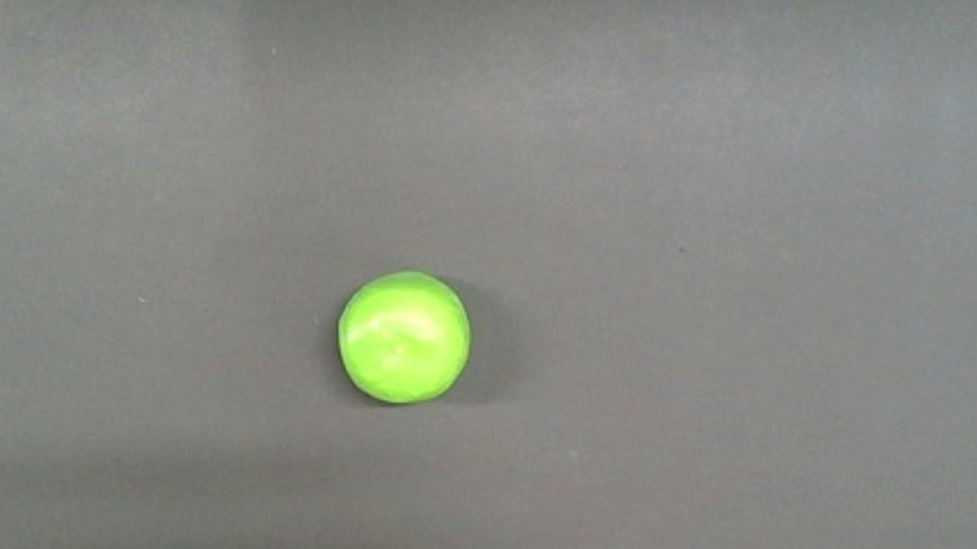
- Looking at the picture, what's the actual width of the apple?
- I'd put it at 7.6 centimeters.
